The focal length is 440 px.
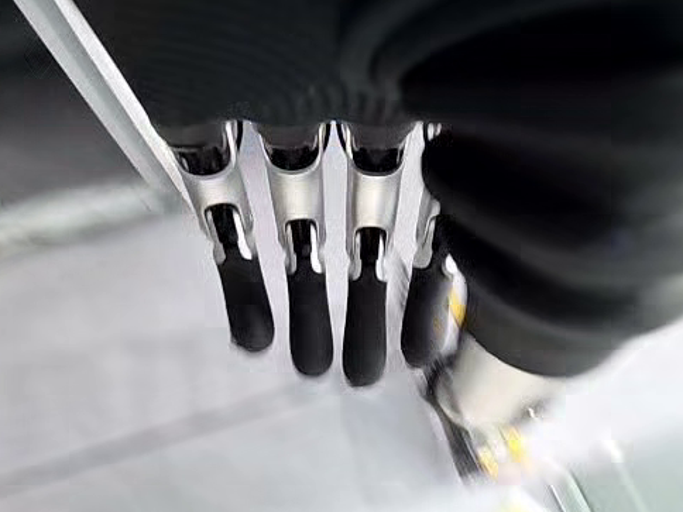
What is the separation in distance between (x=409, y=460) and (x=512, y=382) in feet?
1.377

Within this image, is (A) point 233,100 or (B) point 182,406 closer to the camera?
(A) point 233,100

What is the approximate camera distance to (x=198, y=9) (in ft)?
0.186

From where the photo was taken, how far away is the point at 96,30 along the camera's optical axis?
0.215ft

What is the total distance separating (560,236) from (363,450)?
0.545 meters

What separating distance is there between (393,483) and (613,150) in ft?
1.840

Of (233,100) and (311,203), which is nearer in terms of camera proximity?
(233,100)

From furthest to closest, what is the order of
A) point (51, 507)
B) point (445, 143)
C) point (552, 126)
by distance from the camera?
point (51, 507), point (445, 143), point (552, 126)

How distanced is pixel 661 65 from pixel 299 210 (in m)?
0.098

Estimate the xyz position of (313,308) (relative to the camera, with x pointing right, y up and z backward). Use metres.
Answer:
(-0.009, -0.017, -0.139)

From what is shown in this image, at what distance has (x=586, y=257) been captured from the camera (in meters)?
0.066

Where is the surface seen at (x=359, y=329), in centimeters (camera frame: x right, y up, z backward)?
(0.6, -2.4, -14.1)

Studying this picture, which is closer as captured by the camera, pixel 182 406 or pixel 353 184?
pixel 353 184

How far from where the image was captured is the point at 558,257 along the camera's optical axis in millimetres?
70

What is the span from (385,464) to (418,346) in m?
0.464

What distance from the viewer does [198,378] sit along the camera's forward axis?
61.3 cm

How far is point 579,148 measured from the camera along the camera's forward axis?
54 millimetres

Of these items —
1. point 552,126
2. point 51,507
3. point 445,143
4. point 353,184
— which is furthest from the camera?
point 51,507

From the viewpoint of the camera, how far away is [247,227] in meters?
0.131

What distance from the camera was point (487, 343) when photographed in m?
0.138

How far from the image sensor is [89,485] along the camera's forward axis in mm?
538

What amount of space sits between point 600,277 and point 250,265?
3.73 inches

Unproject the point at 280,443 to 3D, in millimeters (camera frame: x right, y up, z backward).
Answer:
(-81, -249, -558)
